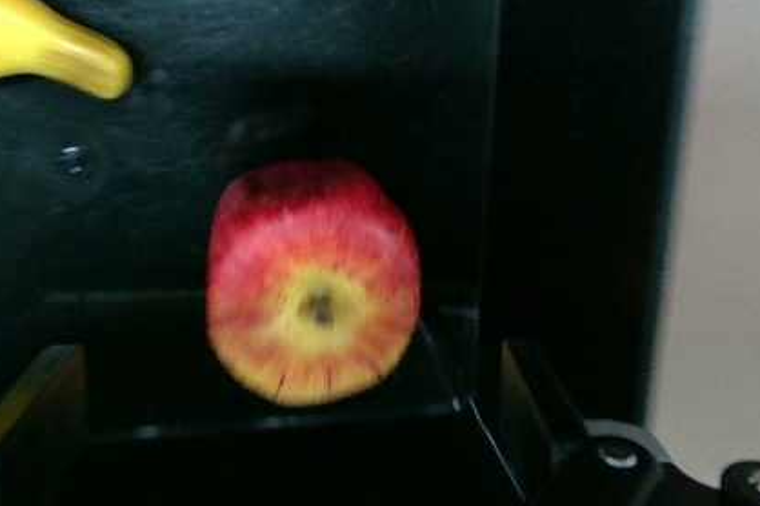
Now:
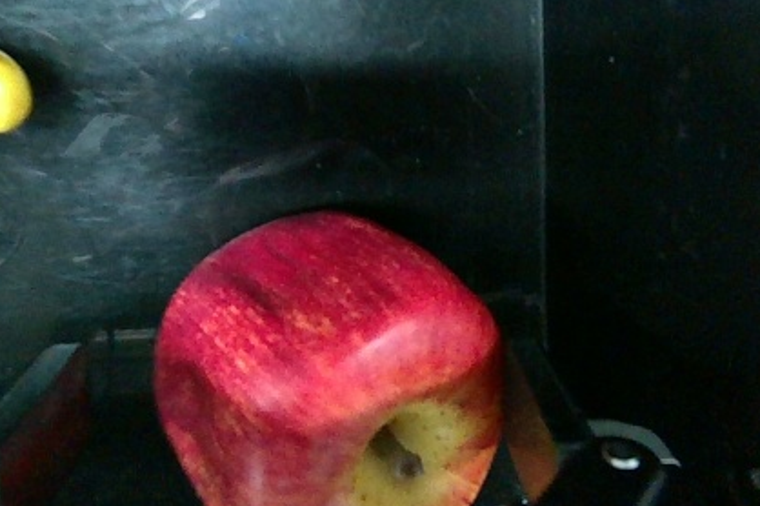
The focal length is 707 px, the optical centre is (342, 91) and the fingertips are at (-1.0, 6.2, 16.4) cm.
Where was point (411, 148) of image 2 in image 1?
[395, 134]
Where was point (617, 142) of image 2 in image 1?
[539, 139]
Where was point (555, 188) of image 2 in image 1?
[495, 171]
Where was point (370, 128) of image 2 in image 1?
[365, 116]
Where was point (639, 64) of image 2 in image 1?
[555, 87]
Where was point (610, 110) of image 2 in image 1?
[536, 116]
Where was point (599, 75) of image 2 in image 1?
[530, 92]
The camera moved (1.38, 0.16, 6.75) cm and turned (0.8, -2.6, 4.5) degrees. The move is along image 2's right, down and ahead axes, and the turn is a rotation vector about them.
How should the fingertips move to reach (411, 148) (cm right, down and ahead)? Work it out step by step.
Match in image 1: (395, 134)
Lens distortion: small
Without the rotation = (395, 134) rotated by (-0.8, 2.6, -4.5) degrees = (431, 139)
Shift in x = 431 - 411 = 20 px
Pixels from centre = 431 - 342 = 89 px
Depth = (focal length * move right - pixels from centre * move ahead) / shift = (707 * 1.38 - 89 * 6.75) / 20 = (975.66 - 600.75) / 20 = 374.91 / 20 = 18.7 cm
Right of the camera = (x - centre x) * depth / focal length = (411 - 342) * 18.7 / 707 = 1.8 cm
Down from the camera = (y - centre y) * depth / focal length = (148 - 91) * 18.7 / 707 = 1.5 cm
Offset = (right, down, depth) - fingertips = (1.8, 1.5, 18.7) - (-1.0, 6.2, 16.4) = (2.8, -4.7, 2.3) cm
If I closed now, would that point be between the fingertips? no
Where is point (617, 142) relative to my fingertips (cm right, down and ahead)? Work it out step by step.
Match in image 1: (539, 139)
Lens distortion: small
Without the rotation = (539, 139) rotated by (-0.8, 2.6, -4.5) degrees = (578, 133)
Shift in x = 578 - 617 = -39 px
Pixels from centre = 578 - 342 = 236 px
Depth = (focal length * move right - pixels from centre * move ahead) / shift = (707 * 1.38 - 236 * 6.75) / (-39) = (975.66 - 1593) / (-39) = -617.34 / (-39) = 15.8 cm
Right of the camera = (x - centre x) * depth / focal length = (617 - 342) * 15.8 / 707 = 6.1 cm
Down from the camera = (y - centre y) * depth / focal length = (142 - 91) * 15.8 / 707 = 1.1 cm
Offset = (right, down, depth) - fingertips = (6.1, 1.1, 15.8) - (-1.0, 6.2, 16.4) = (7.1, -5.1, -0.6) cm
If I closed now, would that point be between the fingertips? no
